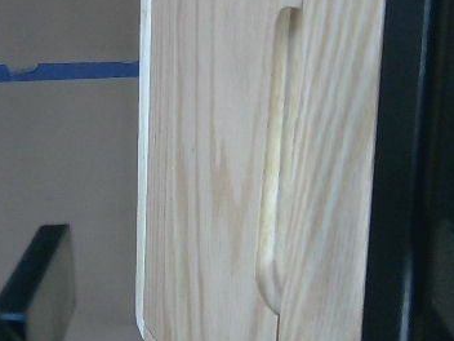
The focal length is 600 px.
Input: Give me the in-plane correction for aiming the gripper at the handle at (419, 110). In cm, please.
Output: right by 3.5, up by 4.0
